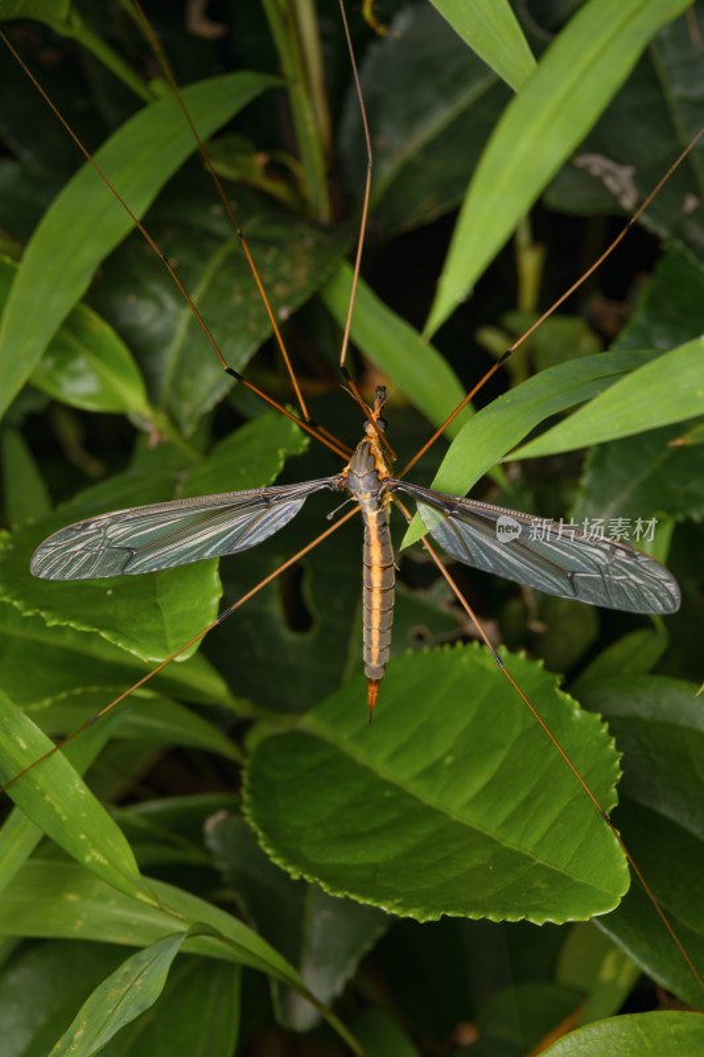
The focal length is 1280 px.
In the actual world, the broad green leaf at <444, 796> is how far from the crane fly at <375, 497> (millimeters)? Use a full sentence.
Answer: Measured in 3D, the distance from the broad green leaf at <444, 796> to the crane fly at <375, 497> is 31 mm.
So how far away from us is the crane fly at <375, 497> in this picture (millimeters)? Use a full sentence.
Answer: The crane fly at <375, 497> appears at a camera distance of 130 mm.
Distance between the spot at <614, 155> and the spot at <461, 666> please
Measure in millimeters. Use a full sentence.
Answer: The distance separating the spot at <614, 155> and the spot at <461, 666> is roughly 64 mm.
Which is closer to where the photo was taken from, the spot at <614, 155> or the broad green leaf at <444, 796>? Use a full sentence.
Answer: Weighing the spot at <614, 155> against the broad green leaf at <444, 796> for camera distance, the nearer is the broad green leaf at <444, 796>.
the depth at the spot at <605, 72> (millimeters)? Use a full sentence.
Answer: The spot at <605, 72> appears at a camera distance of 106 mm.
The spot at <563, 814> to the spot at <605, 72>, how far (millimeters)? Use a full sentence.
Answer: A straight line from the spot at <563, 814> to the spot at <605, 72> would be 63 mm long.
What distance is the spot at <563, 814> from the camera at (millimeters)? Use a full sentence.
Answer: The camera sees the spot at <563, 814> at a depth of 111 mm.
